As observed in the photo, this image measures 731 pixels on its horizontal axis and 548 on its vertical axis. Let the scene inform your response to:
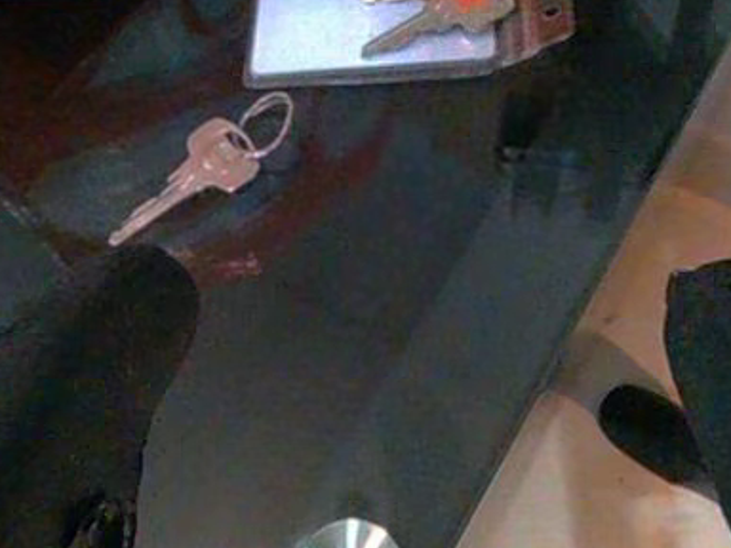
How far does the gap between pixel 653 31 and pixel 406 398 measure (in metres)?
0.128

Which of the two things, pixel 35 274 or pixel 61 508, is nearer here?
pixel 61 508

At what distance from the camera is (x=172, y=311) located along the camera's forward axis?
95 mm

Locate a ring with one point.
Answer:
[269,122]

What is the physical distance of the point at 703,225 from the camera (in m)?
0.784

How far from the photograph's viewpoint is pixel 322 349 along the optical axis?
8.28 inches

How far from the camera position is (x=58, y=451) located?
6.8cm

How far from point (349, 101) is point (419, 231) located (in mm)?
49

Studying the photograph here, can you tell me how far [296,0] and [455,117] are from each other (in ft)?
0.240

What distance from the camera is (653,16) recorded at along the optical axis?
22.5 cm

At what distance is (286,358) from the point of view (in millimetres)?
211

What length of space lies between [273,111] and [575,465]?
1.936 ft

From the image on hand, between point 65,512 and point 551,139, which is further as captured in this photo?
point 551,139

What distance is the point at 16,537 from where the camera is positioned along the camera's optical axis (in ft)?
0.206

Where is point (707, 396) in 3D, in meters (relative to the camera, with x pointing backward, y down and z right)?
(-0.092, 0.014, 0.040)

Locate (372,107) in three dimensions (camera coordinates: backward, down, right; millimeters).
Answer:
(-234, -51, 2)

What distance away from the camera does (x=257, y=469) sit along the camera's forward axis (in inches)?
7.94

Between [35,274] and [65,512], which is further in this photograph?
[35,274]
